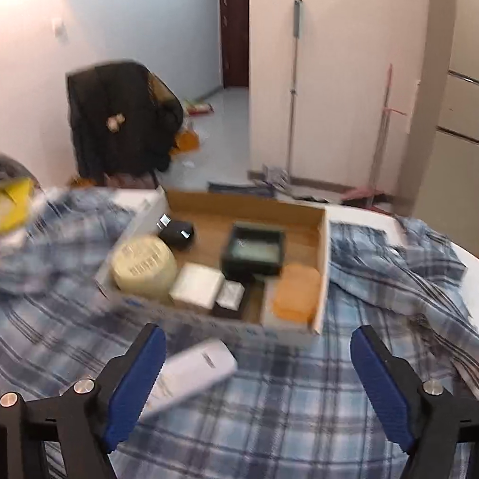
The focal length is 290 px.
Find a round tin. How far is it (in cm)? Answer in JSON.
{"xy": [143, 263], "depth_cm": 28.9}
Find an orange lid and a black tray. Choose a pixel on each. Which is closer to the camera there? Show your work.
Orange lid: at (295, 292), depth ~ 27.6 cm
Black tray: at (254, 250), depth ~ 32.9 cm
Depths: 27.6 < 32.9
Answer: orange lid
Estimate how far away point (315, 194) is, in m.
1.74
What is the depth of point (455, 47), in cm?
66.8
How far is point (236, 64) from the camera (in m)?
3.58
